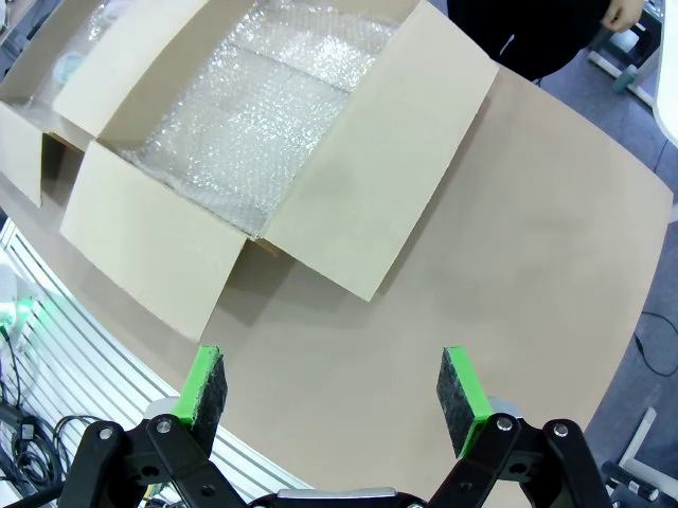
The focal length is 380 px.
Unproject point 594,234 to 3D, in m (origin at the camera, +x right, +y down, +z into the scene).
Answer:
(0.328, -0.035, 0.417)

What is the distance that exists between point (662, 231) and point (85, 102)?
819mm

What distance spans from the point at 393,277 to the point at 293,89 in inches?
10.80

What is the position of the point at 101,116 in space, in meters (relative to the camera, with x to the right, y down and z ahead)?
(-0.302, -0.182, 0.395)

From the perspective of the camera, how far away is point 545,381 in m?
0.396

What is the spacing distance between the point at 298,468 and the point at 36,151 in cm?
54.6

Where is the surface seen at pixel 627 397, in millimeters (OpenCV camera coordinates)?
(1129, 535, 1131)

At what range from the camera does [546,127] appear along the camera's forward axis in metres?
0.442

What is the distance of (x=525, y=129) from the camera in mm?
443

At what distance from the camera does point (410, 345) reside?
41.5 centimetres

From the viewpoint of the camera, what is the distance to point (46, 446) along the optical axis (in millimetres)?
548

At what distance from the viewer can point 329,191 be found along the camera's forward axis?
0.368 m

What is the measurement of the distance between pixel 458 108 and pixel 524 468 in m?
0.405

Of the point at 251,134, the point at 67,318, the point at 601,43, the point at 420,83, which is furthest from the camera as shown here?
the point at 601,43

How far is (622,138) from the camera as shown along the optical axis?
128.5 centimetres

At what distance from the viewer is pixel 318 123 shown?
0.463 metres

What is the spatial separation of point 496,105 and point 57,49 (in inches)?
30.56

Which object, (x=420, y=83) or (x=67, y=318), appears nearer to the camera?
(x=420, y=83)

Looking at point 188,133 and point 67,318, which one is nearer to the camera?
point 188,133

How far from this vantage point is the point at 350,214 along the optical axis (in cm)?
37.8

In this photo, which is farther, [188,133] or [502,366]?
[188,133]

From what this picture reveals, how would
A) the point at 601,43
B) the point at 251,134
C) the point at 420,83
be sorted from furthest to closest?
the point at 601,43 → the point at 251,134 → the point at 420,83

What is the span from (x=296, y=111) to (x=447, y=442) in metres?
0.447
